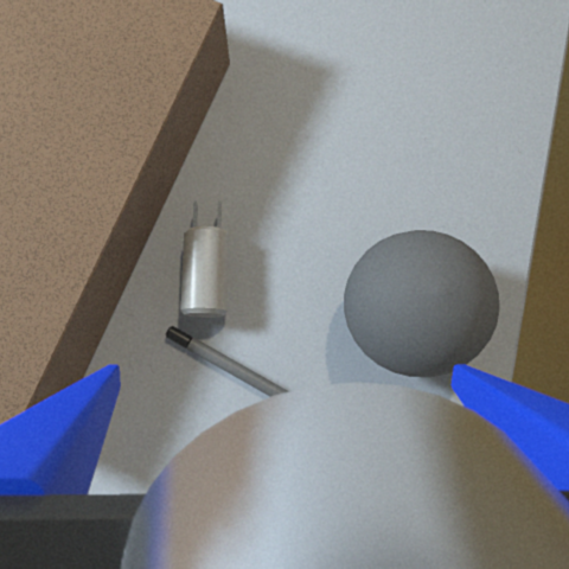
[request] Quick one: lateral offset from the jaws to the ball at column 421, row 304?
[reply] 5.8 cm to the right.
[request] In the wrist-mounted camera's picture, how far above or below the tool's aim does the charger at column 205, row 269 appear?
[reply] 0.6 cm up.
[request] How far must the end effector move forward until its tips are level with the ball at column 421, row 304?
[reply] 4.8 cm.
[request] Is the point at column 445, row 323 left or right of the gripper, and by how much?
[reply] 6.7 cm to the right.
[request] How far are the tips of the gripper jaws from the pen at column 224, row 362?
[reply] 10.7 cm.
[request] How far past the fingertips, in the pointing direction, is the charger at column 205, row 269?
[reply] 10.3 cm.
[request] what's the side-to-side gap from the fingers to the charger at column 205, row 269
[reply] 2.8 cm to the left.
